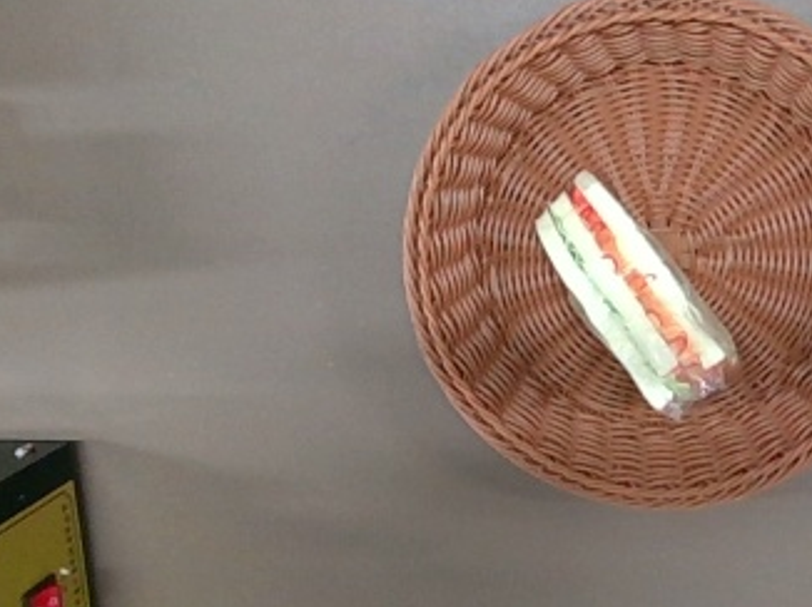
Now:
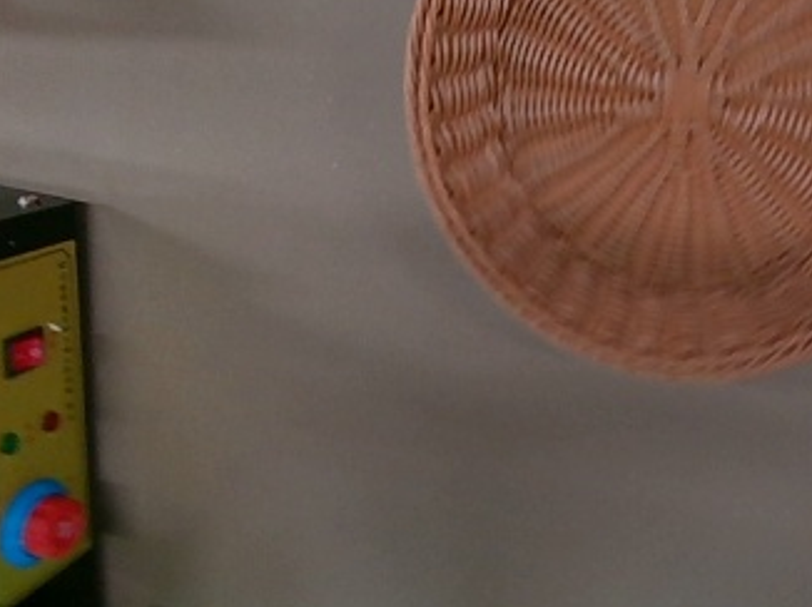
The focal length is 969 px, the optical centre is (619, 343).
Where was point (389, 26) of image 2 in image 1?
[369, 228]
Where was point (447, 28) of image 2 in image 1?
[437, 225]
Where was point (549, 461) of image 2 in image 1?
[577, 605]
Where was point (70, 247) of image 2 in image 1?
[70, 488]
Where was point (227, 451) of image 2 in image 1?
out of view
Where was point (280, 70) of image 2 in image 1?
[266, 285]
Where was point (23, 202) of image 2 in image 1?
[20, 453]
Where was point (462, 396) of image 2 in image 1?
[483, 559]
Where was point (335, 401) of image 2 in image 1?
[357, 589]
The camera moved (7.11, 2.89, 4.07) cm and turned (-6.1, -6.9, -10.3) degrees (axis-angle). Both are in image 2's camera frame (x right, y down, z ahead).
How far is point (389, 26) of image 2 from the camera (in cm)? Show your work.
Match in image 1: (369, 228)
Lens distortion: small
Corrected for the turn = (369, 228) rotated by (6.1, 6.9, 10.3) degrees = (520, 93)
Disparity in x = 520 - 389 = 131 px
Pixels from centre = 520 - 619 = -99 px
Depth = (focal length · move right - pixels from centre · move ahead) / disparity = (969 · 7.11 - (-99) · 4.07) / 131 = (6889.59 - (-402.93)) / 131 = 7292.52 / 131 = 55.7 cm
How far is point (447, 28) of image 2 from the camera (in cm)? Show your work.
Match in image 1: (437, 225)
Lens distortion: small
Corrected for the turn = (437, 225) rotated by (6.1, 6.9, 10.3) degrees = (586, 101)
Disparity in x = 586 - 447 = 139 px
Pixels from centre = 586 - 619 = -33 px
Depth = (focal length · move right - pixels from centre · move ahead) / disparity = (969 · 7.11 - (-33) · 4.07) / 139 = (6889.59 - (-134.31)) / 139 = 7023.9 / 139 = 50.5 cm
